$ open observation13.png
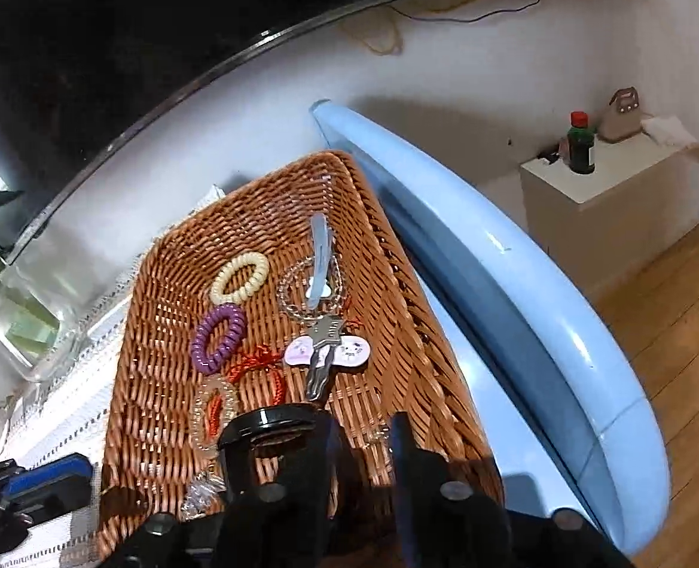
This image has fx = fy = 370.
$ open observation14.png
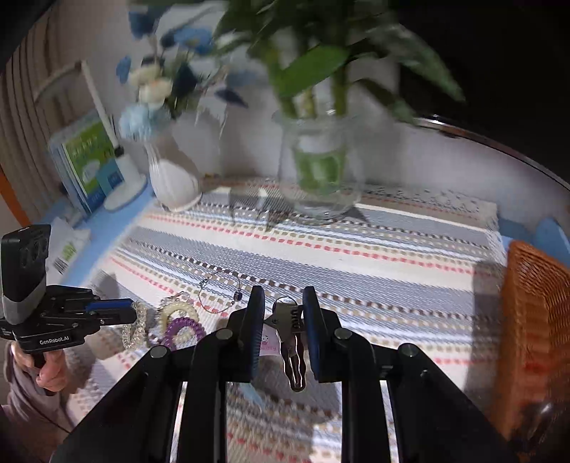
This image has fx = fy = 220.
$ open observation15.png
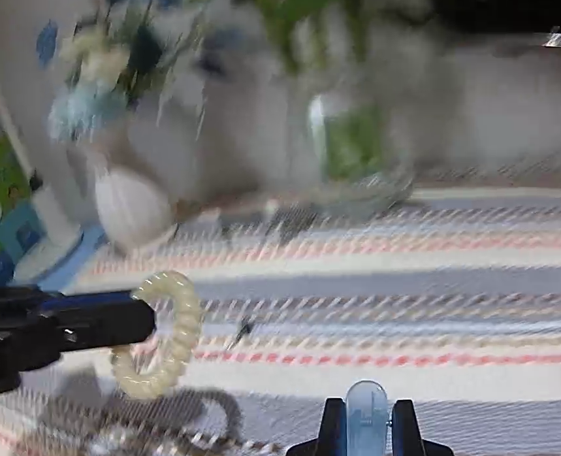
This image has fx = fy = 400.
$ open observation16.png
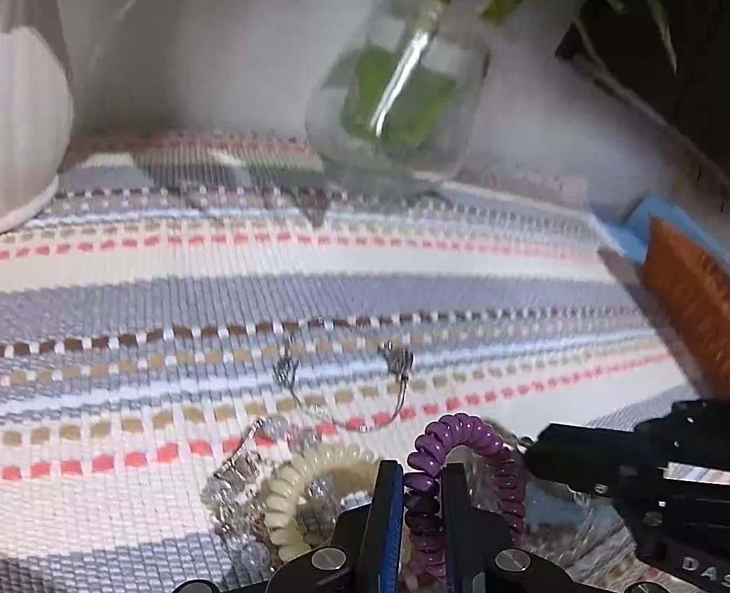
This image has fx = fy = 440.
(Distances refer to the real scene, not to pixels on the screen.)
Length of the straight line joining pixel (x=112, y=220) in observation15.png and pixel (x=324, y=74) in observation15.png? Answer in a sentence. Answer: Taking depth into account, pixel (x=112, y=220) in observation15.png and pixel (x=324, y=74) in observation15.png are 293 millimeters apart.
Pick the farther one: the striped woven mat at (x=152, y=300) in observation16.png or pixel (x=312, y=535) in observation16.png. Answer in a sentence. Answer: Out of the striped woven mat at (x=152, y=300) in observation16.png and pixel (x=312, y=535) in observation16.png, the one further from the camera is the striped woven mat at (x=152, y=300) in observation16.png.
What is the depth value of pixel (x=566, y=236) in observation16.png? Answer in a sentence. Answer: From the lens, pixel (x=566, y=236) in observation16.png is about 419 millimeters away.
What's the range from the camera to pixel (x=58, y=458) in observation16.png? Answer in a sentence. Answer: The image puts pixel (x=58, y=458) in observation16.png at a depth of 122 millimeters.
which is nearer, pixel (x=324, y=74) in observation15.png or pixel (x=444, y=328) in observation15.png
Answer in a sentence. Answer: Measured from the camera, the closer of pixel (x=324, y=74) in observation15.png and pixel (x=444, y=328) in observation15.png is pixel (x=444, y=328) in observation15.png.
